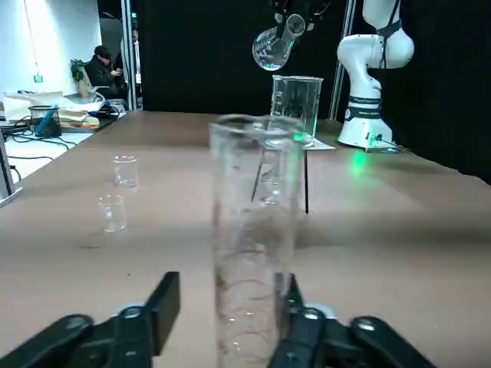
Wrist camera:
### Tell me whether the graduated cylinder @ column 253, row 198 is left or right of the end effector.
Right

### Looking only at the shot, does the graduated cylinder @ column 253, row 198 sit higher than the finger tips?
Yes

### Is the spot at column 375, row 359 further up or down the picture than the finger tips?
Down

